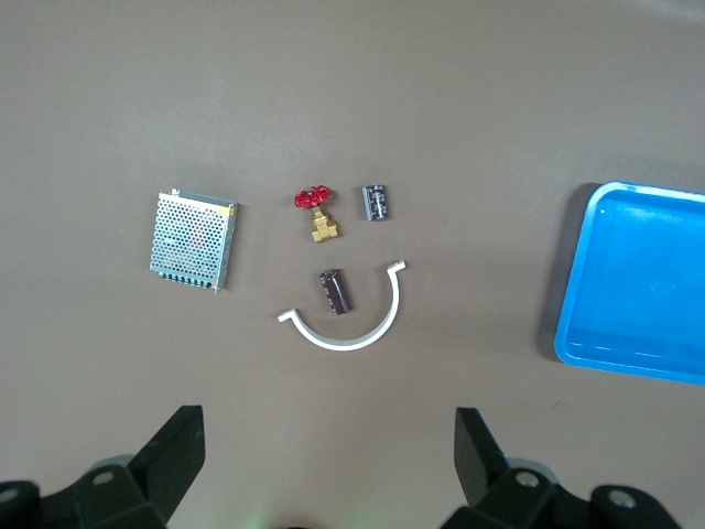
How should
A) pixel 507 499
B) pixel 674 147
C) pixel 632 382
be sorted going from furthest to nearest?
pixel 632 382, pixel 674 147, pixel 507 499

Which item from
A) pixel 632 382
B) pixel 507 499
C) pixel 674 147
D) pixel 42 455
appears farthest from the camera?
pixel 42 455

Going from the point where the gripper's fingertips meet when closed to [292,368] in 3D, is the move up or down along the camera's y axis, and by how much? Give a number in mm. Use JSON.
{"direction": "down", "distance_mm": 91}

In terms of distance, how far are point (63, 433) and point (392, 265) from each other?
599 millimetres

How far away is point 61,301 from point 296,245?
0.377m

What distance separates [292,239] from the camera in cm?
62.3

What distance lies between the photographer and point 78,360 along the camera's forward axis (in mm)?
665

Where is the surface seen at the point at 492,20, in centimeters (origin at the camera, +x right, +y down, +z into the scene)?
(18.3, -33.2, 56.5)

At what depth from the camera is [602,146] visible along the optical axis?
0.588 meters

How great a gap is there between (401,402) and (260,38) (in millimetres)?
565

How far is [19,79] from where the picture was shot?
23.40 inches

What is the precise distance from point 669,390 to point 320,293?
554 millimetres

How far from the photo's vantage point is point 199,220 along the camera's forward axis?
1.930 ft

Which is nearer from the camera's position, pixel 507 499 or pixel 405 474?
pixel 507 499

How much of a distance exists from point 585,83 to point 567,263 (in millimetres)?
249

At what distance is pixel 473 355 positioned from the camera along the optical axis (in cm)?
64.6

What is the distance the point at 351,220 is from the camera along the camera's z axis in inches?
24.23

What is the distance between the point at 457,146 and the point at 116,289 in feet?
1.792

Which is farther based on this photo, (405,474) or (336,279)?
(405,474)

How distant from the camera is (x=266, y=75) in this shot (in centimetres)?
58.4

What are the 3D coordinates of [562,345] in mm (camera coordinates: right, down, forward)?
(294, 109, 605)

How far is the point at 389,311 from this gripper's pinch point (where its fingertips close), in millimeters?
476

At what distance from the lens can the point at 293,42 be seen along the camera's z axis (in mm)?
576

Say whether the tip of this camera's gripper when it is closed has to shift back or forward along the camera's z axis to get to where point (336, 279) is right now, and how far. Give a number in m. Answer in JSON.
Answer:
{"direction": "forward", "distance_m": 0.446}

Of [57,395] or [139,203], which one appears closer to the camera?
[139,203]

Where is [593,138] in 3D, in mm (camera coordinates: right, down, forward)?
(328, -181, 587)

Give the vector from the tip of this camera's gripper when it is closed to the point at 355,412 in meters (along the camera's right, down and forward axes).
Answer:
(0.009, 0.162, 0.503)
